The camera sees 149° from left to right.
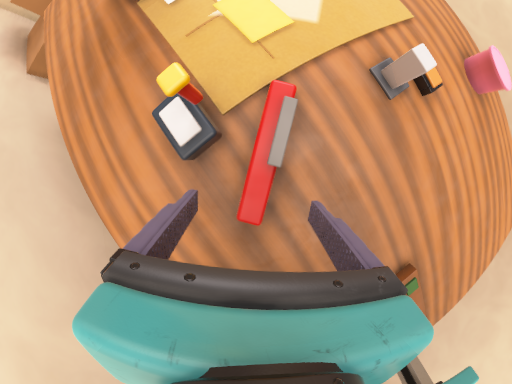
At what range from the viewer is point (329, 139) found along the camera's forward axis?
26.1 centimetres

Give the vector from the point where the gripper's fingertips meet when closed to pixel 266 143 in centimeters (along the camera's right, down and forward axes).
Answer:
(1.5, -7.6, 3.7)

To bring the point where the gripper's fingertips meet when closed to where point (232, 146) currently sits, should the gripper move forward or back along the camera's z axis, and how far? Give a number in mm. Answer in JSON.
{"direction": "forward", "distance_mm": 63}

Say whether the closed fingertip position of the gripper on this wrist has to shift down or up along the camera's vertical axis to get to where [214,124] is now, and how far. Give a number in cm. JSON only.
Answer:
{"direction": "up", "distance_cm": 10.7}

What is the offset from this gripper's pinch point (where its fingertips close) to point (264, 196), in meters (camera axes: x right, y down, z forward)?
(0.013, -0.009, 0.049)

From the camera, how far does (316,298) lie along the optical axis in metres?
0.062

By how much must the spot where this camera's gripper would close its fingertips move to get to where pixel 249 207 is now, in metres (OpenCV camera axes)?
(-0.007, 0.006, 0.052)

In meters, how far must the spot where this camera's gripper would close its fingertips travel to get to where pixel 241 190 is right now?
0.078

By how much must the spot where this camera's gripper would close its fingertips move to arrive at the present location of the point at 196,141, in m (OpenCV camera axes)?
(-0.073, -0.078, 0.025)

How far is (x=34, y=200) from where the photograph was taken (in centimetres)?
42.6

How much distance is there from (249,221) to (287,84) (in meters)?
0.190

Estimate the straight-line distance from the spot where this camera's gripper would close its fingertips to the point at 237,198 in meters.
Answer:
0.080

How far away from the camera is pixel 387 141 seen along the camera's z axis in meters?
0.254

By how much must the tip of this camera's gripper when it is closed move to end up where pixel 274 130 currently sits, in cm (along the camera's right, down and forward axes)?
(2.5, -9.3, 3.3)

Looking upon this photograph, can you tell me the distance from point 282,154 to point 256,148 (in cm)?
3.5

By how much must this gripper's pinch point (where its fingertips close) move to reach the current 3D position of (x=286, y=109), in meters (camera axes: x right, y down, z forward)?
(0.039, -0.115, 0.016)

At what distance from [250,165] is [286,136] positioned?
59 mm

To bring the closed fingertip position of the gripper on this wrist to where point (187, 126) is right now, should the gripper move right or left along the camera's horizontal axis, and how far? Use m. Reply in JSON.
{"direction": "left", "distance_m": 0.083}

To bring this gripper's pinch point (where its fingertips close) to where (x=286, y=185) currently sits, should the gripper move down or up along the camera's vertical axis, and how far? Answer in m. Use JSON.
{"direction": "up", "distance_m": 0.024}

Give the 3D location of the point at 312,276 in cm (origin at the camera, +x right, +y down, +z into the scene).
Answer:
(2.3, 3.5, 7.4)
